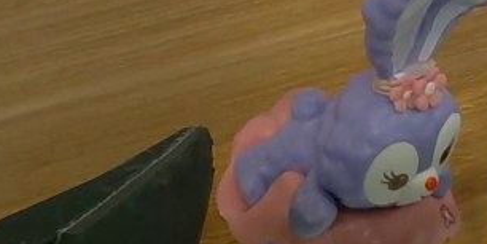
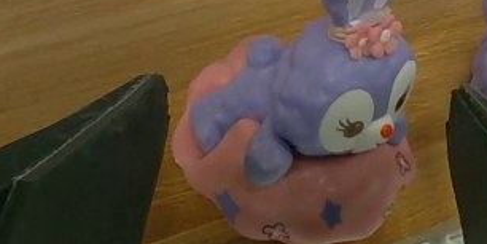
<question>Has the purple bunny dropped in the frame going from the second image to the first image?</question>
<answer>Yes</answer>
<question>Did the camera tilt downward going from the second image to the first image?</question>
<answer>No</answer>
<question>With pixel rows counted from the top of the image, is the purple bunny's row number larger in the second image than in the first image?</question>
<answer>No</answer>
